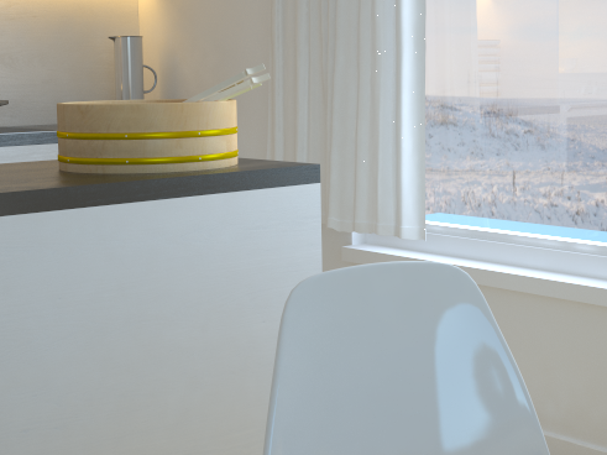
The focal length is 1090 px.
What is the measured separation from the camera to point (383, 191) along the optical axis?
3497 mm

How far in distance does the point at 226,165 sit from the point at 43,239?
483mm

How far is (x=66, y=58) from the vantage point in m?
4.52

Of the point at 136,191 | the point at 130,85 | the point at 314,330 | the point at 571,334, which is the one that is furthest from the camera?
the point at 130,85

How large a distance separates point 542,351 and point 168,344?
1.46m

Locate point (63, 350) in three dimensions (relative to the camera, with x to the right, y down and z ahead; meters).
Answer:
(-0.42, 0.21, 1.97)

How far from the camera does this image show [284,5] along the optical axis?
3.86 meters

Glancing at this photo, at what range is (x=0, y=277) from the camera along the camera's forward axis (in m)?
1.88

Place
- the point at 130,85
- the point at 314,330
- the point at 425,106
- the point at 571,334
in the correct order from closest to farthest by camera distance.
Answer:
the point at 314,330 → the point at 571,334 → the point at 425,106 → the point at 130,85

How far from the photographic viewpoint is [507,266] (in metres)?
3.32

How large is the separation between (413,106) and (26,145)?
1363 millimetres

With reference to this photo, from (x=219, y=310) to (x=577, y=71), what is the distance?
57.8 inches

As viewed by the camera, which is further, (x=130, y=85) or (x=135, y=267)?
(x=130, y=85)

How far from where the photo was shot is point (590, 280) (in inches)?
121

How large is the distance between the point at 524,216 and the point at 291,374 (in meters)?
2.13

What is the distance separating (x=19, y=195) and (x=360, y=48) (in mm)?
1828

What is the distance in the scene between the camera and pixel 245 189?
7.18 feet

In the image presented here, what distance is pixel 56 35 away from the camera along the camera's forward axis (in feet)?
14.7

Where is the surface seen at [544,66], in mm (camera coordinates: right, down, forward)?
(717, -479, 3197)

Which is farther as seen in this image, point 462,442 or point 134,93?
point 134,93

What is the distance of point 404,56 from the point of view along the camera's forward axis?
341 cm

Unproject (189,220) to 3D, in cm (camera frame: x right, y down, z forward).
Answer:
(-22, -1, 211)

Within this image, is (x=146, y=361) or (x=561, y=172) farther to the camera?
(x=561, y=172)
